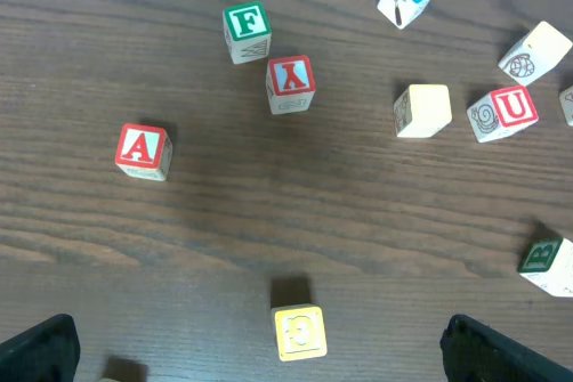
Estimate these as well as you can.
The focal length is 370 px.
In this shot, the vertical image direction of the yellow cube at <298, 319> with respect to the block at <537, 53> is down.
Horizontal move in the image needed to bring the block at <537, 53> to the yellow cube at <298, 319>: left.
